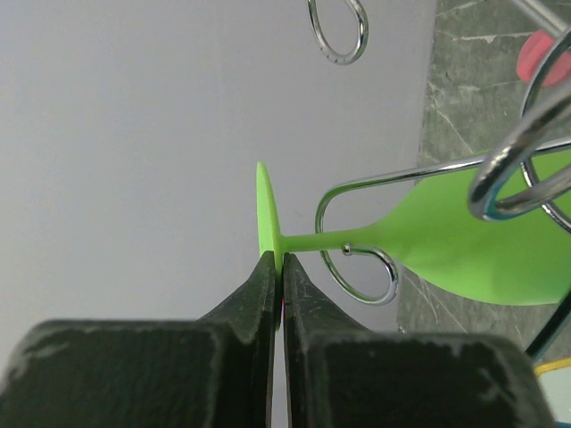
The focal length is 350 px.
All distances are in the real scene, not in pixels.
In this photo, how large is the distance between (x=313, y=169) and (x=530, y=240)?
14.23 inches

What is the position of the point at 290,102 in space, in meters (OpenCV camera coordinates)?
(0.007, -0.144, 0.443)

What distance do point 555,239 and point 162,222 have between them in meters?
0.390

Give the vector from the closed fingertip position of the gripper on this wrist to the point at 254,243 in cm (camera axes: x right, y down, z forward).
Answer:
(-4.4, 2.0, 34.6)

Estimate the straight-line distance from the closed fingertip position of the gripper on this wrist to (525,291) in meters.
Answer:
0.108

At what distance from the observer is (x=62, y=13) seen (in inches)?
12.73

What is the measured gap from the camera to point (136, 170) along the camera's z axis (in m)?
0.398

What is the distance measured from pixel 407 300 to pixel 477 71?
40.0 cm

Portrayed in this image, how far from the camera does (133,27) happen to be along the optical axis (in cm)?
34.8

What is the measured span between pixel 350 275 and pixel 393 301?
136 mm

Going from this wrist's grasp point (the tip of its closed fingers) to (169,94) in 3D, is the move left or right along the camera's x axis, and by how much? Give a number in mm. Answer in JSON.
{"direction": "left", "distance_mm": 128}

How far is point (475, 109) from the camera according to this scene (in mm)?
448

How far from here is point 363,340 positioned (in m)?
0.033

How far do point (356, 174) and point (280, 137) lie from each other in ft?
0.453

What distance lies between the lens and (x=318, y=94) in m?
0.454

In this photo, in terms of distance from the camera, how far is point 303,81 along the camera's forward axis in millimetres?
440

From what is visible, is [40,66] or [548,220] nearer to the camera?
[548,220]

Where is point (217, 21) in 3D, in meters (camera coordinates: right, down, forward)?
(-0.073, -0.211, 0.376)

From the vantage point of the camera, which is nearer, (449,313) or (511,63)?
(511,63)

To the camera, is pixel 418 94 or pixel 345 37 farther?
pixel 418 94

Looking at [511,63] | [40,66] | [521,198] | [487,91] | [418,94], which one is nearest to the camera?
[521,198]

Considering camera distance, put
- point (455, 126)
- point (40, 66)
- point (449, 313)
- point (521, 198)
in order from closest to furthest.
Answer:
point (521, 198)
point (40, 66)
point (455, 126)
point (449, 313)

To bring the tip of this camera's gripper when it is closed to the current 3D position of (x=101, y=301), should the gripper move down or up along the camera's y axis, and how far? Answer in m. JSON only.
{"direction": "down", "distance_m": 0.089}

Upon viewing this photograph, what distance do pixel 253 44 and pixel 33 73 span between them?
0.225 m

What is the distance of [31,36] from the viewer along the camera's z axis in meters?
0.321

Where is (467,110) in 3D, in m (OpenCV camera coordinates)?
(0.242, -0.140, 0.458)

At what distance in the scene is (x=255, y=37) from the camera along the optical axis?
0.398m
